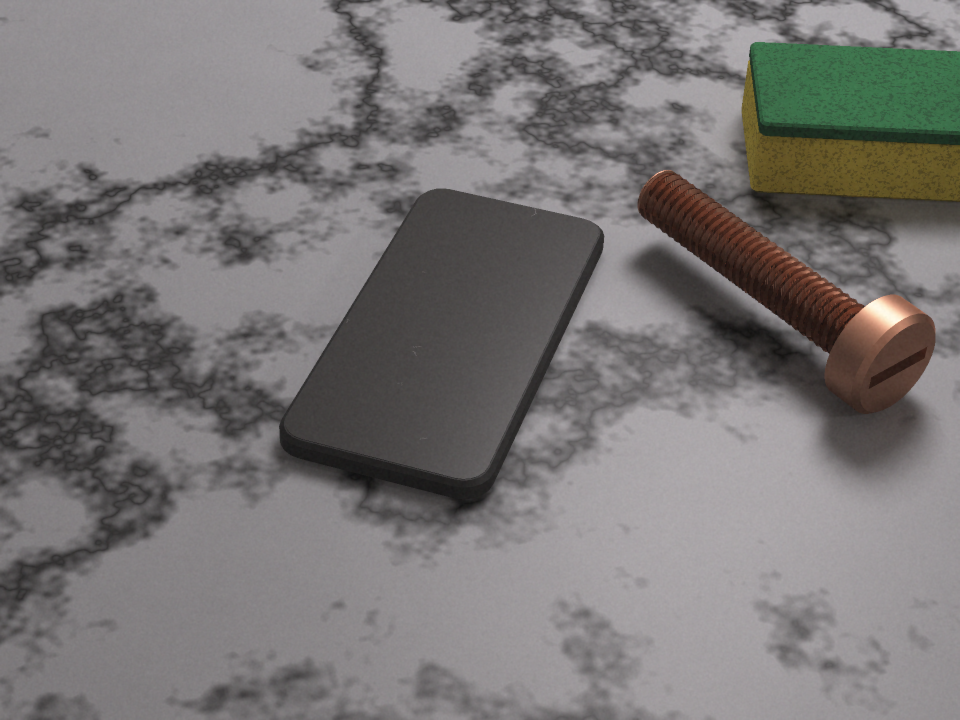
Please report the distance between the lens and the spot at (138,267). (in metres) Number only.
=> 0.673
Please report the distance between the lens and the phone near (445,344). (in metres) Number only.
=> 0.634
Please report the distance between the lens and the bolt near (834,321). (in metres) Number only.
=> 0.622
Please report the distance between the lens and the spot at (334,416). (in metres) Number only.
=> 0.605
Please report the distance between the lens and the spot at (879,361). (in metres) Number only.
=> 0.605
